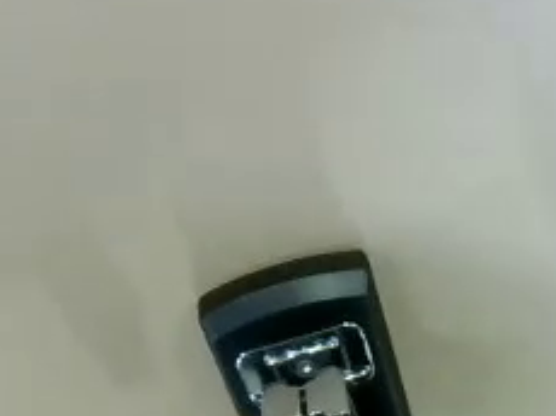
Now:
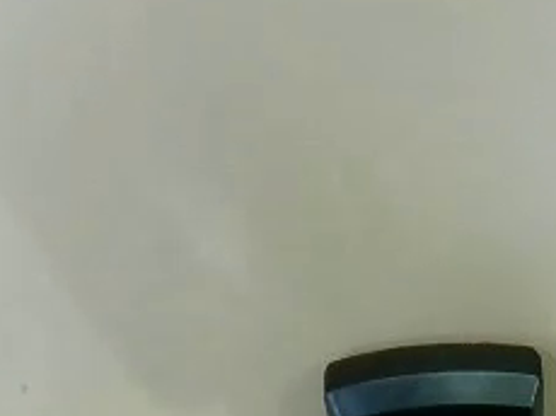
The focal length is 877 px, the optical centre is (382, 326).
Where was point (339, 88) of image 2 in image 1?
[147, 84]
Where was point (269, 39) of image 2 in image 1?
[86, 63]
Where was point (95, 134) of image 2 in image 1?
out of view
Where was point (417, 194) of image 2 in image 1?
[228, 150]
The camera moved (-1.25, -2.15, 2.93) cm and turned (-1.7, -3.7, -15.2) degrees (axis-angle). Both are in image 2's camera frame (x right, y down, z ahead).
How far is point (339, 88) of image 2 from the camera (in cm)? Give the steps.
Same point in image 1: (147, 84)
Lens distortion: too large to triangulate
Depth ≈ 11.2 cm
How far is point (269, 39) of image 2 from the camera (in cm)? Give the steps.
Same point in image 1: (86, 63)
Lens distortion: too large to triangulate
Depth ≈ 10.9 cm
